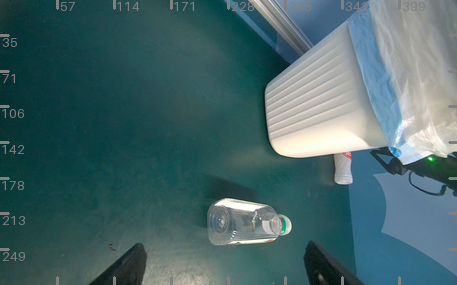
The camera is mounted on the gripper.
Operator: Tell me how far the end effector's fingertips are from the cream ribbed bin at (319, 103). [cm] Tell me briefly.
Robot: About 30.6 centimetres.
